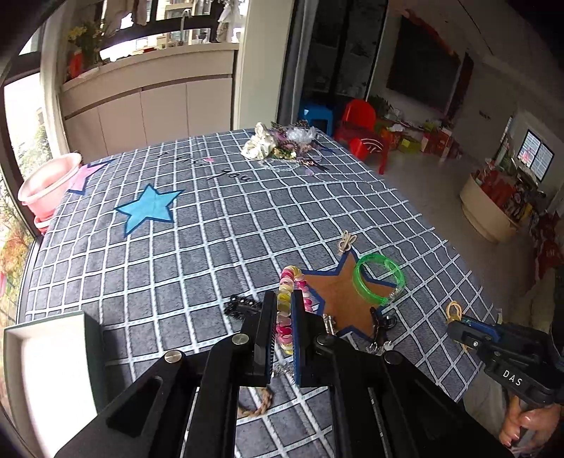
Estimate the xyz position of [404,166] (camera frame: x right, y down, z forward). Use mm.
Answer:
(1257, -786, 1949)

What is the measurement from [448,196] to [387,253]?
2.156m

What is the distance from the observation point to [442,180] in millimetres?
2002

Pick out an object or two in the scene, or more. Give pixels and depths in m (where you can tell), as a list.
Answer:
- green bangle (379, 278)
- brown star (338, 299): 0.248 m
- gold cord (453, 310)
- pink basin (46, 186)

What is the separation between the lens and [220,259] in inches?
10.34

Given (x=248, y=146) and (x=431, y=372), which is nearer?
(x=431, y=372)

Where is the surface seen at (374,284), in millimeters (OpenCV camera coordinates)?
(119, 57, 269)

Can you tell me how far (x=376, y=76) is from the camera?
176.7 centimetres

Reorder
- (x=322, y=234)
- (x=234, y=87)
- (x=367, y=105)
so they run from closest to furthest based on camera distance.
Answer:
1. (x=322, y=234)
2. (x=234, y=87)
3. (x=367, y=105)

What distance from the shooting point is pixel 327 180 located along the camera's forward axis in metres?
0.424

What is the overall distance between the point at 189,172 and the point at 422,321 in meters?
0.472

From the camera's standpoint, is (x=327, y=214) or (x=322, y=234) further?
(x=327, y=214)

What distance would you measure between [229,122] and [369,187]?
3.947 ft

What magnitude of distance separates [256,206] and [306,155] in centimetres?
22.4

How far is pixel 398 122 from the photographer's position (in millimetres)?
2234

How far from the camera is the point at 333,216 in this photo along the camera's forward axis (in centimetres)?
35.1

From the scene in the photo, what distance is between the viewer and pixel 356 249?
306mm

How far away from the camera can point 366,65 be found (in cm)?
147.3
